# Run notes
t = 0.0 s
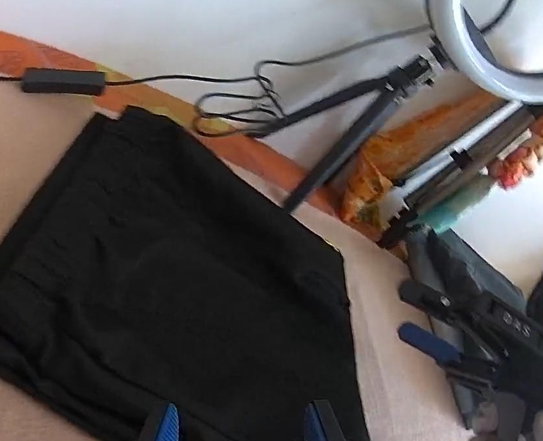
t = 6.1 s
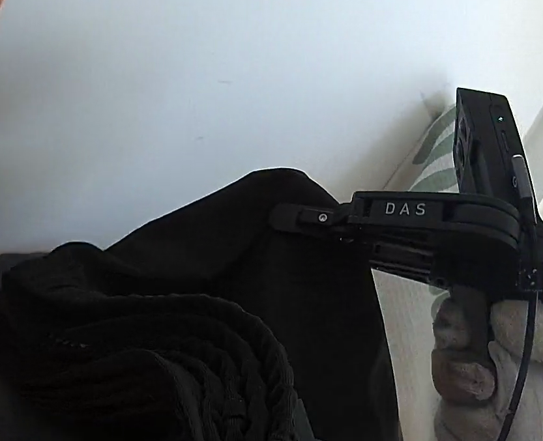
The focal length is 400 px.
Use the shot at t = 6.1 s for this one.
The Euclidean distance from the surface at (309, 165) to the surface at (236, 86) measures 152mm.
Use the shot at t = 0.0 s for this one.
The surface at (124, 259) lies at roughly 214mm from the camera.
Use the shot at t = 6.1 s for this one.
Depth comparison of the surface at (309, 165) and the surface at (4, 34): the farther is the surface at (309, 165).
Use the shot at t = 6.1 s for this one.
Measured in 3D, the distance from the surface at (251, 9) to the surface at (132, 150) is 157mm.
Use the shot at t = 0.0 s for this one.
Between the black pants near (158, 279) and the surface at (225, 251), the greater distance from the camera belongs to the surface at (225, 251).
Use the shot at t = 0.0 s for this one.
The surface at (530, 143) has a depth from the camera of 380mm.
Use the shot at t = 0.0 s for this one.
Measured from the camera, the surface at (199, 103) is 416mm away.
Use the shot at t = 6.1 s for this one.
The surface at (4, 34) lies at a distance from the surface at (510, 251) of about 307mm.
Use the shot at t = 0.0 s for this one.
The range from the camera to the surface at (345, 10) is 359mm.
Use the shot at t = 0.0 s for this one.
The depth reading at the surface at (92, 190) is 229mm.
